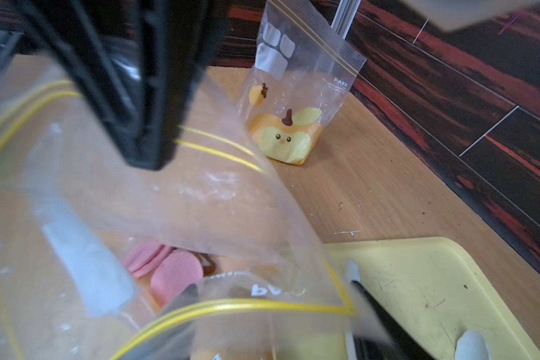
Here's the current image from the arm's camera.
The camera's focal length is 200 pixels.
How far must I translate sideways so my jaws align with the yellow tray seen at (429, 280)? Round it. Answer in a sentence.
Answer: The lateral move that lines the hand up with the yellow tray seen at (429, 280) is 21 centimeters to the right.
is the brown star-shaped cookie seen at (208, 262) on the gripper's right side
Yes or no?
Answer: no
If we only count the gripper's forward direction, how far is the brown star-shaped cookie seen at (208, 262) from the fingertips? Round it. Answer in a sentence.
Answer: Ignoring sideways offset, the brown star-shaped cookie seen at (208, 262) is ahead of the fingertips along the gripper's axis by 9 centimeters.
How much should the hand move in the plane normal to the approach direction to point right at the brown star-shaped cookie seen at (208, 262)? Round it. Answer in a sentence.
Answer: Aligning the claw with the brown star-shaped cookie seen at (208, 262) in the gripper's frame takes 6 centimeters to the left and 8 centimeters down.
